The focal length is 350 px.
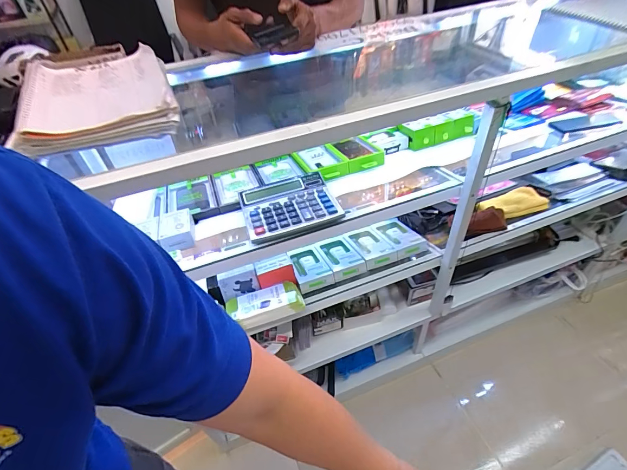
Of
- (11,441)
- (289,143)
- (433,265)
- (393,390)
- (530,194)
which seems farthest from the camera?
(393,390)

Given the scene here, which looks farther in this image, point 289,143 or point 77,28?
point 77,28

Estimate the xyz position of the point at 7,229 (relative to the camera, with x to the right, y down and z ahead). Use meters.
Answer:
(-0.137, -0.003, 0.161)

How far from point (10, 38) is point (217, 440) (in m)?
2.520

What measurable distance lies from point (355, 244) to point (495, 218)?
1.349 feet

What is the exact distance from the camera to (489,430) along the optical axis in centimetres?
119.0

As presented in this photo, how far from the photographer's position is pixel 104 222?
21.1 cm

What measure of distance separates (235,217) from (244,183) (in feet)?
0.416

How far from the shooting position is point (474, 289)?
114.9cm

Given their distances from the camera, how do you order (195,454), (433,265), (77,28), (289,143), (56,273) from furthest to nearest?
(77,28) > (195,454) > (433,265) > (289,143) > (56,273)

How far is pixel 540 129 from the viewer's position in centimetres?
101.0

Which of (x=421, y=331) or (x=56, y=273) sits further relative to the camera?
(x=421, y=331)

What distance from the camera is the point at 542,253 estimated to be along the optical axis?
3.958 ft

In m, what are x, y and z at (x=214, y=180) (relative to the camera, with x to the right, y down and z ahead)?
(-0.256, -0.142, 0.922)

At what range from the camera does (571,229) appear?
1263 millimetres

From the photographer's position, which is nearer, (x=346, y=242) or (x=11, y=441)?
(x=11, y=441)

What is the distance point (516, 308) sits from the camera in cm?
141.1

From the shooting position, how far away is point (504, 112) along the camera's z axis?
2.022 feet

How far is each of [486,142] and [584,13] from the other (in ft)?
2.216

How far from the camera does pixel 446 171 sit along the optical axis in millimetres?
827

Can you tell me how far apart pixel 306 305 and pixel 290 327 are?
13.5 cm

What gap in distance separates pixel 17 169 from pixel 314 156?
2.564ft

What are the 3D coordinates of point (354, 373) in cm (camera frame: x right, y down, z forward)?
(14.8, 50.1, 126.3)
